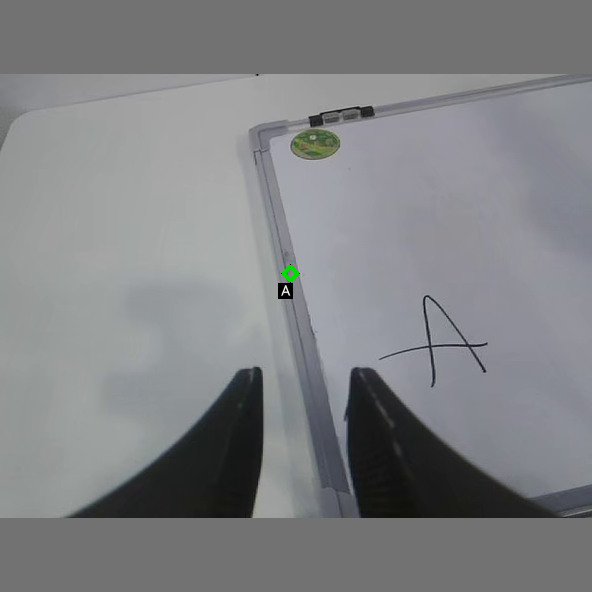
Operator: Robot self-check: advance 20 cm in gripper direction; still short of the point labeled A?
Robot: Yes.
